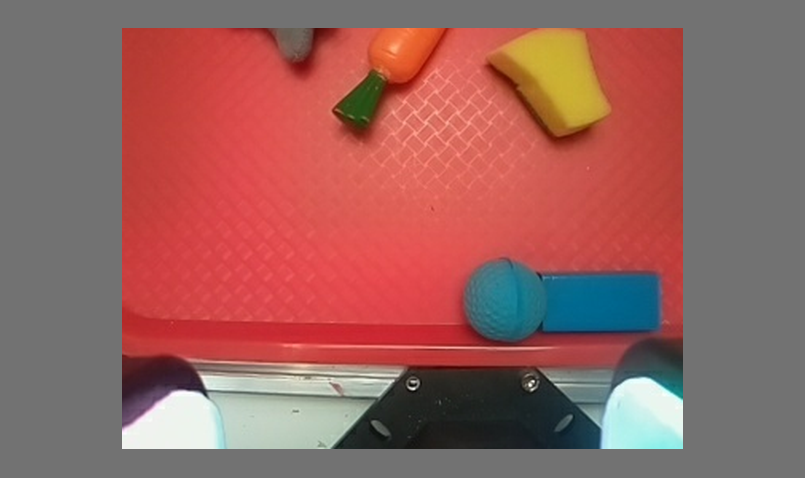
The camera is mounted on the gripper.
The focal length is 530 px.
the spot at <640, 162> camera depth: 0.263 m
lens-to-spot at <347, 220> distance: 0.261 m
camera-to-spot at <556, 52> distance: 0.242 m
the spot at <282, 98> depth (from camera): 0.262 m
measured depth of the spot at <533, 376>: 0.247 m
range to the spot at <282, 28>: 0.244 m
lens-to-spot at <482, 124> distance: 0.263 m
